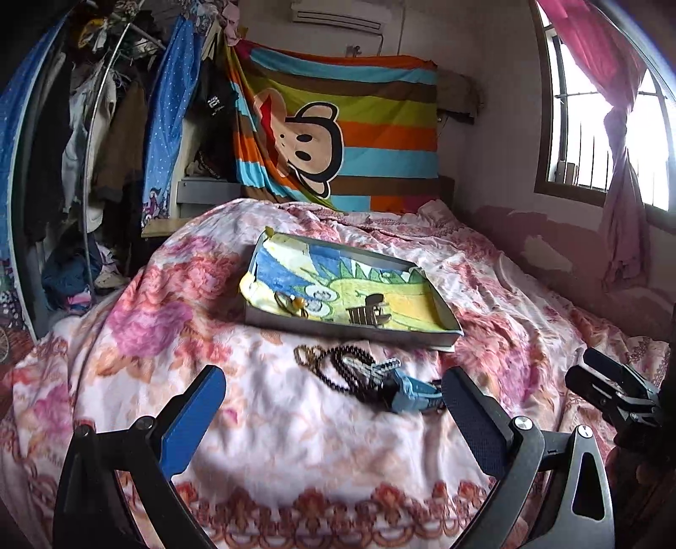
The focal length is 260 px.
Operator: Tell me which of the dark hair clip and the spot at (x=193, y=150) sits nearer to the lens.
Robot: The dark hair clip.
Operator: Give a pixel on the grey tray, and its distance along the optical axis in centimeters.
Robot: (x=338, y=330), 35.0 centimeters
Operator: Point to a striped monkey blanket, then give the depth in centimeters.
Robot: (x=338, y=127), 146.8 centimeters
